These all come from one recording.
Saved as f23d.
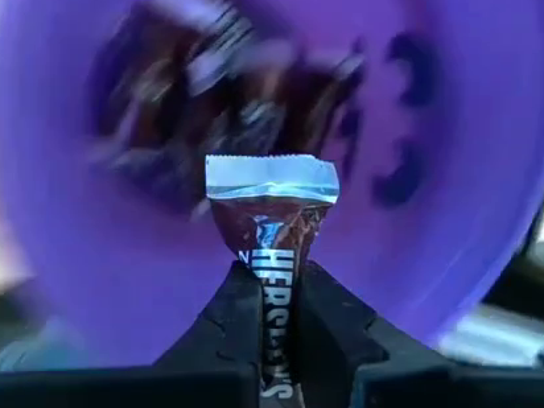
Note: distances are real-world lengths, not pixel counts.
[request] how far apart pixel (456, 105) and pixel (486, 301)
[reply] 12.9cm
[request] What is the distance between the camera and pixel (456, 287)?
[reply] 14.9cm
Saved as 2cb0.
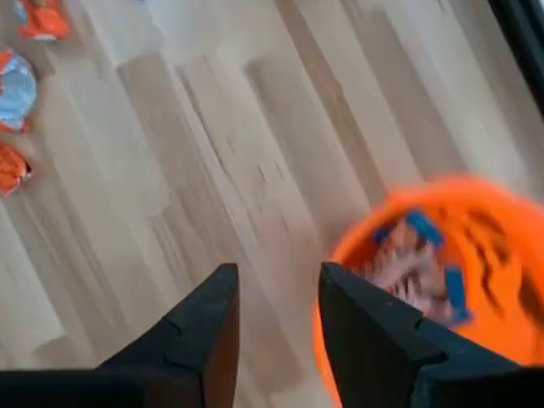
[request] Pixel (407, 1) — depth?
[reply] 32.8cm
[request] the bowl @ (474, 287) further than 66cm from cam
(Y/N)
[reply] N
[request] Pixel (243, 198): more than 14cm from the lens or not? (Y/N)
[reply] Y
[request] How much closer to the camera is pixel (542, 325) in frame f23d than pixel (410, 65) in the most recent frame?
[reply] 12.6cm
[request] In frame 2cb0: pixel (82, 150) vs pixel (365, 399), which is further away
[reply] pixel (82, 150)
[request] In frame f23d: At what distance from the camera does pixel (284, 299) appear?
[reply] 9.4cm
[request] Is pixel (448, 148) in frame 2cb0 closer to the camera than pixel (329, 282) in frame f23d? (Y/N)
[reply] N
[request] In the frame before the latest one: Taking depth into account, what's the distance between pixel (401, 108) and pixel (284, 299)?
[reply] 10.7cm
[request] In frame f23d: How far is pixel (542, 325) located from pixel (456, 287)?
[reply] 8.9cm
